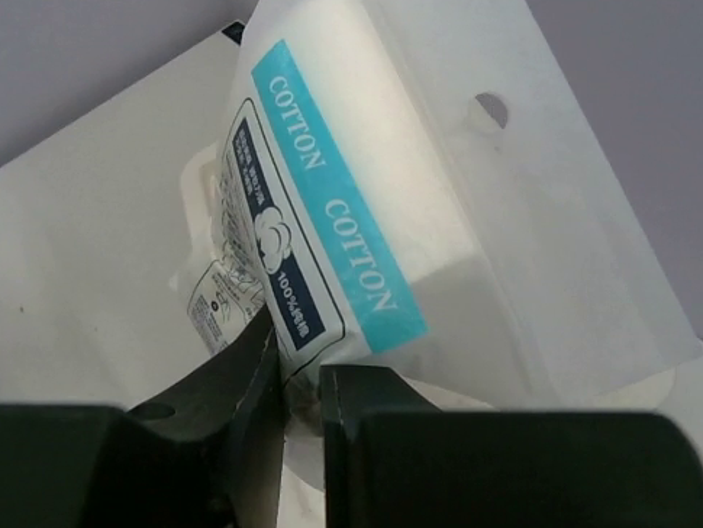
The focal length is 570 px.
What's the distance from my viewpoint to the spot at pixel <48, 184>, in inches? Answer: 29.5 in
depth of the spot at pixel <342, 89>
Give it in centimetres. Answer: 11.8 cm
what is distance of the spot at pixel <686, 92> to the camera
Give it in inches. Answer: 15.4 in
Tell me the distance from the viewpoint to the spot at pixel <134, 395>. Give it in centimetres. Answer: 57.6 cm
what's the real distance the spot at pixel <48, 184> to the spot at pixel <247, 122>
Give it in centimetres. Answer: 73.3 cm
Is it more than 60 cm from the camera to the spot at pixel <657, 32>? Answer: no
